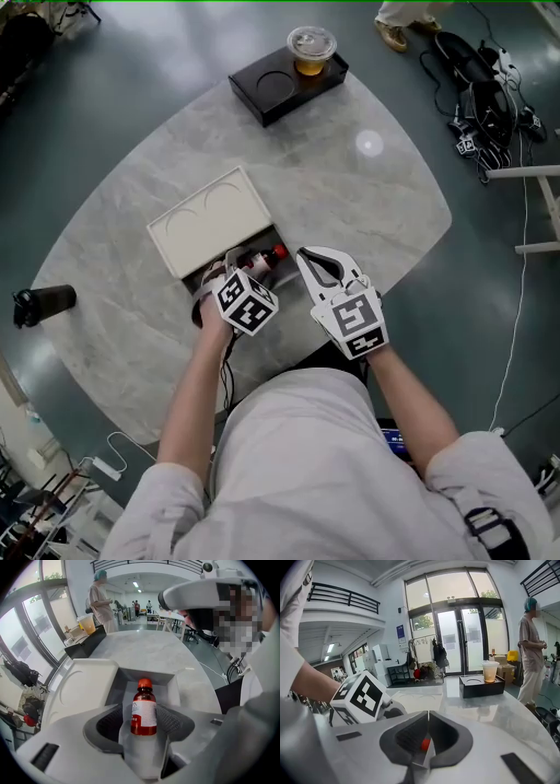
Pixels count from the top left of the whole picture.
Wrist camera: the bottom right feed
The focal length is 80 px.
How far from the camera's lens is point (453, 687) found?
486 mm

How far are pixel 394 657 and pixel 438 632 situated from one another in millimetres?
1907

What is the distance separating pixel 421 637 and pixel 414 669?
112.9 centimetres

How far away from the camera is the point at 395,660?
2.996 m

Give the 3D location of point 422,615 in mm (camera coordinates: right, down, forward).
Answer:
(40, -2084, 2427)

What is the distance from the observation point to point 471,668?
7.644ft

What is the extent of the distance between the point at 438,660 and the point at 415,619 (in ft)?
6.059

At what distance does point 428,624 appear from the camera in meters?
2.451

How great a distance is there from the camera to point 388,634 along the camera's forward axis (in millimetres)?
2790

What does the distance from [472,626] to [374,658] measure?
3.838 metres

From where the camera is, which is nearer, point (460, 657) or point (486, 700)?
point (486, 700)

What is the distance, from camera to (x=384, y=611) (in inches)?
100.59

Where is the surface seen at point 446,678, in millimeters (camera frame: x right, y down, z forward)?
(952, 238, 2612)

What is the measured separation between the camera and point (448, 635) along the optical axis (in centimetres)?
232.9

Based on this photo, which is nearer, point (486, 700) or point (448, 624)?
point (486, 700)

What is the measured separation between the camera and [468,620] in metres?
1.926

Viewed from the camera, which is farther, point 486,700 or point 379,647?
point 379,647
